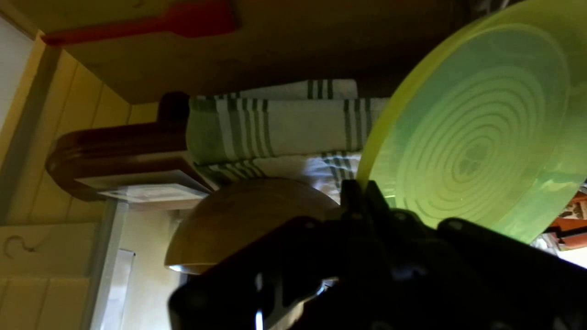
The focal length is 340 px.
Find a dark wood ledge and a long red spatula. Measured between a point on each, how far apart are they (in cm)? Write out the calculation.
Dark wood ledge: at (114, 141), depth ≈ 45.8 cm
Long red spatula: at (196, 20), depth ≈ 41.9 cm
Gap across the image ≈ 19.3 cm
Depth gap = 45.8 - 41.9 = 3.9 cm
Total distance = sqrt(gap across the image^2 + depth gap^2) = sqrt(19.3^2 + 3.9^2) = 19.7 cm
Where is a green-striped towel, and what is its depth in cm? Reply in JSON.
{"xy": [302, 121], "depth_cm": 37.2}
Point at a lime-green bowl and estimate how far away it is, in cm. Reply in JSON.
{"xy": [477, 129], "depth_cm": 19.4}
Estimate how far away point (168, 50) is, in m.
0.48
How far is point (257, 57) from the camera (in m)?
0.49
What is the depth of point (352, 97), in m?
0.36
